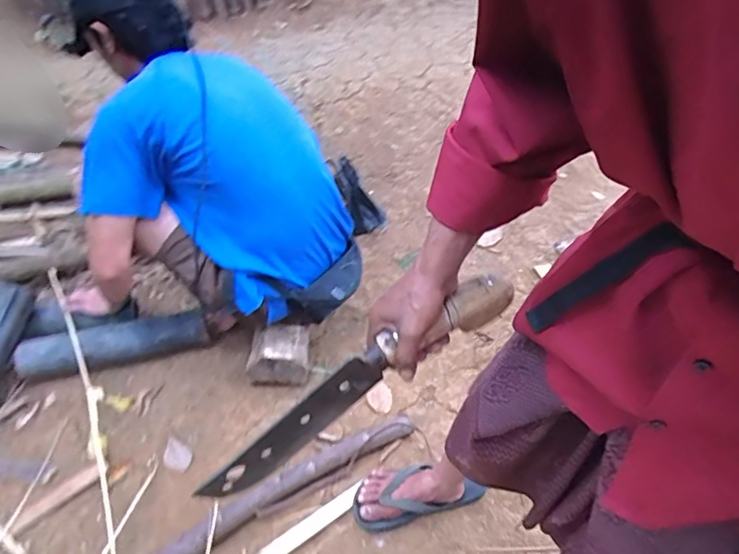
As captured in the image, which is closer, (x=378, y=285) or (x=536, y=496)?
(x=536, y=496)

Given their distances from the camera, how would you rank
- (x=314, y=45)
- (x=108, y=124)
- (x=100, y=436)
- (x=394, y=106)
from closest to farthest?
(x=108, y=124)
(x=100, y=436)
(x=394, y=106)
(x=314, y=45)

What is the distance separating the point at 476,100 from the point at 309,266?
734mm

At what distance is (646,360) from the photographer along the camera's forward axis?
0.410 m

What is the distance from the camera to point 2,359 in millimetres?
1145

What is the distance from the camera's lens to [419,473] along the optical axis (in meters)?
0.986

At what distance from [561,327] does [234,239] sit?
2.276ft

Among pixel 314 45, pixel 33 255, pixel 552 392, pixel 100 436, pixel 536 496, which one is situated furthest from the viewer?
pixel 314 45

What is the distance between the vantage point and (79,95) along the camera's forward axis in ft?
7.081

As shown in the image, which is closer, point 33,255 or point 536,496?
point 536,496

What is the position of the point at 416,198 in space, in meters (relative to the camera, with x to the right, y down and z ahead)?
(0.162, -0.273, 1.767)

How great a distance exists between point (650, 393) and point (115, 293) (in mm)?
1082

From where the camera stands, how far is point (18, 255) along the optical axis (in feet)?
4.741

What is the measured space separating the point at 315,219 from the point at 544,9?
855 millimetres

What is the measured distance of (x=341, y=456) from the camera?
3.497 feet

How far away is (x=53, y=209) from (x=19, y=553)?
109.8 centimetres

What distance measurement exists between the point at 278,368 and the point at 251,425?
0.134m

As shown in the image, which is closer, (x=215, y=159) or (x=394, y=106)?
(x=215, y=159)

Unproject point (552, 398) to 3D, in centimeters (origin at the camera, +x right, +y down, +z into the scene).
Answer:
(19.7, 13.2, 54.8)

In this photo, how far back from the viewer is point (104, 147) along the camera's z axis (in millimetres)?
948

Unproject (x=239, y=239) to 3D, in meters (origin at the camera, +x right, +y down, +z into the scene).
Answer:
(-0.255, -0.074, 1.014)

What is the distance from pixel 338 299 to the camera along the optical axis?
1.172m

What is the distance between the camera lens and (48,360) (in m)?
1.167
